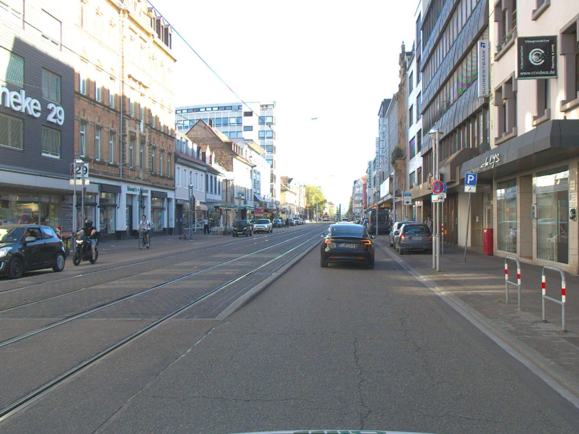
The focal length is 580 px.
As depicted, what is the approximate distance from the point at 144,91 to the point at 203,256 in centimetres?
2678

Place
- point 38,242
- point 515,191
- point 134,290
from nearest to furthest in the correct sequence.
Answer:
point 134,290 < point 38,242 < point 515,191

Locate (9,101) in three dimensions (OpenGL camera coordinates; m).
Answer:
(-13.76, 5.45, -29.19)

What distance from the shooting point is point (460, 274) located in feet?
56.6

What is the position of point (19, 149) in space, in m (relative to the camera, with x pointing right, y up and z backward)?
(-13.84, 3.33, -30.46)

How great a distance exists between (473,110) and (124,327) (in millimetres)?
23989

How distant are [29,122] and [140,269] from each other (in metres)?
16.7

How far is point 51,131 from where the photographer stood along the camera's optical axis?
33657 mm

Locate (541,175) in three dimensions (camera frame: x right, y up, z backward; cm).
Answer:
(847, 134, -1933)

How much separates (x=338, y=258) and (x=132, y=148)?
31329mm

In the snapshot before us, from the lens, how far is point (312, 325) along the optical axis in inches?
342

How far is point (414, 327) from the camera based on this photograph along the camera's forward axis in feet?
28.7

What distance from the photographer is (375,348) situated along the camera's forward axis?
7231 millimetres

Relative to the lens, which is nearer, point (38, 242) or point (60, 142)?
point (38, 242)

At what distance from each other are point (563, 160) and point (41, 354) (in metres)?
15.1

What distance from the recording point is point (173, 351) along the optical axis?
6758mm

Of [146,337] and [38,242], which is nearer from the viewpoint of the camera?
[146,337]

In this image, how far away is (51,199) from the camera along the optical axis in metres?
33.7

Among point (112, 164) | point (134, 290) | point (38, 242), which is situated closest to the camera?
point (134, 290)

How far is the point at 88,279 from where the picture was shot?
51.0 ft

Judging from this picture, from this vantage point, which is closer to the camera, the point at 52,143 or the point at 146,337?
the point at 146,337

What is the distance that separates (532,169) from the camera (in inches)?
779

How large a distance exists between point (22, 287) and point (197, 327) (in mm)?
7484
